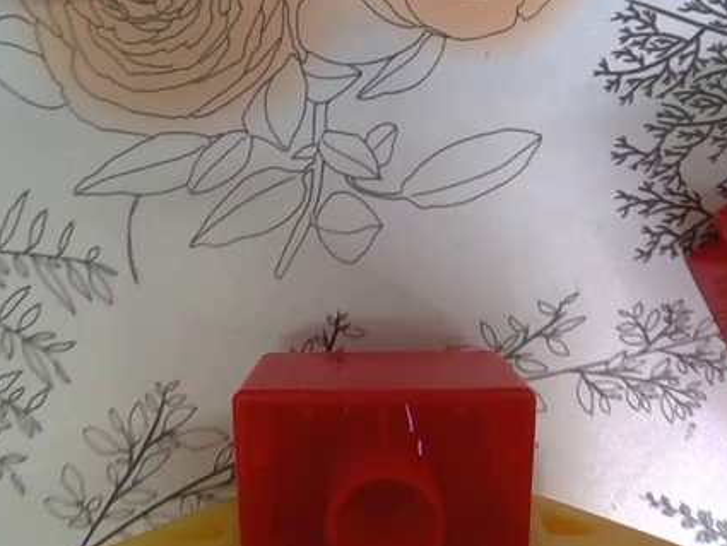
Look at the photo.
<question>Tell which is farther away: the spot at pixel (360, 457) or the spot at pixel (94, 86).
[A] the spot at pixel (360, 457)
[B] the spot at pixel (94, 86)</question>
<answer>B</answer>
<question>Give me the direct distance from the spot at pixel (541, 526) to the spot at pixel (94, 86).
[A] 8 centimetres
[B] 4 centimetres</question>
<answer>A</answer>
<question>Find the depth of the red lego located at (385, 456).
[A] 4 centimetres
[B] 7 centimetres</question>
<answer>B</answer>
